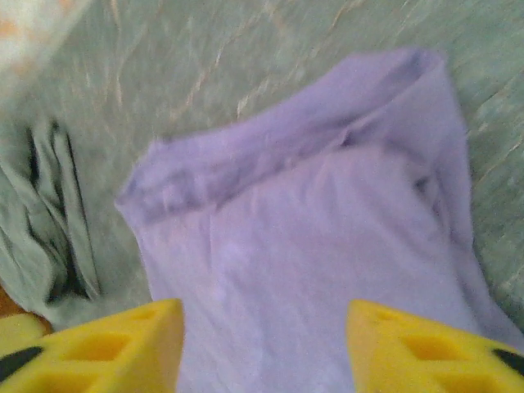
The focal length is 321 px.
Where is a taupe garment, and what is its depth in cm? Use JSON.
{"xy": [49, 222], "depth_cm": 37.3}
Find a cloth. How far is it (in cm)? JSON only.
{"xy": [303, 247], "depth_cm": 17.5}
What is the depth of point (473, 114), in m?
0.148
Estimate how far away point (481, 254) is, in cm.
15.8
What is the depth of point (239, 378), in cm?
23.0
